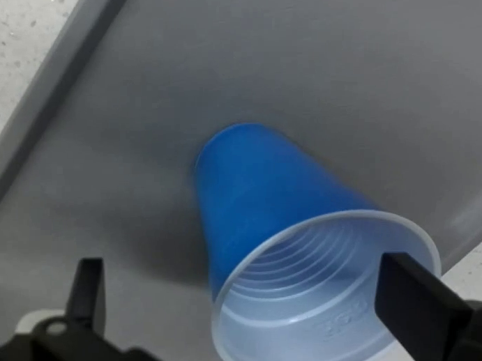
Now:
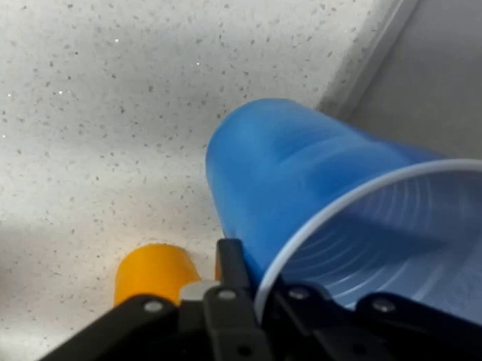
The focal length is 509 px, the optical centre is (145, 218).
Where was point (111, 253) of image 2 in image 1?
out of view
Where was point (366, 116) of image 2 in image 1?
[79, 111]
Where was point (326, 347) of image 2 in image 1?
on the gripper
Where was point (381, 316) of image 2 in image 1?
on the gripper
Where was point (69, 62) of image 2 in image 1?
out of view
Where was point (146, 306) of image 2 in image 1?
on the gripper
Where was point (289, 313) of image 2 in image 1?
on the gripper
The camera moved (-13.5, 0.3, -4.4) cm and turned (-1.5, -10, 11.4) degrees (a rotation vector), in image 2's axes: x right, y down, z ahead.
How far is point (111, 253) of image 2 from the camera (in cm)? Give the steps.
Same point in image 1: out of view, so can't triangulate
Depth by eye ≈ 35.1 cm
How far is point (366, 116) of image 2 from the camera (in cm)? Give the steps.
Same point in image 1: (79, 111)
Lens distortion: small
With the camera's turn undone = (79, 111) rotated by (1.5, 10, -11.4) degrees = (146, 105)
Parallax in x = 146 - 366 = -220 px
Pixels from centre = 146 - 145 = 1 px
Depth = (focal length · move right - pixels from centre · move ahead) / parallax = (509 · (-13.5) - 1 · (-4.4)) / (-220) = (-6871.5 - (-4.4)) / (-220) = -6867.1 / (-220) = 31.2 cm
